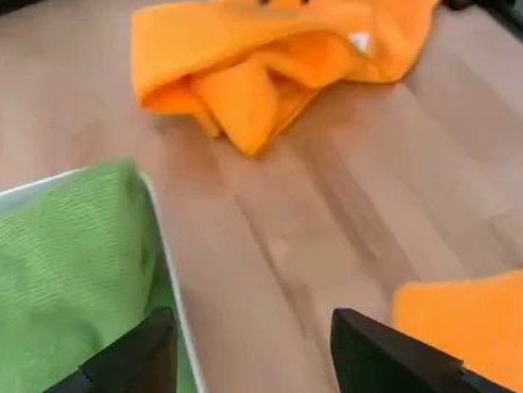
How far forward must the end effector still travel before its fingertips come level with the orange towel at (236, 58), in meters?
Around 0.210 meters forward.

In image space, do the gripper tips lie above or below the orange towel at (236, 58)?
The gripper tips appear below the orange towel at (236, 58) in the picture.

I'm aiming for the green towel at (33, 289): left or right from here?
Left, that's it.

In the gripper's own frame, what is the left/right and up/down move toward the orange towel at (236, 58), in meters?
Shift 0.003 meters right and 0.073 meters up.

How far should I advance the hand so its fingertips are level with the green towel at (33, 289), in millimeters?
72 millimeters from the fingertips.

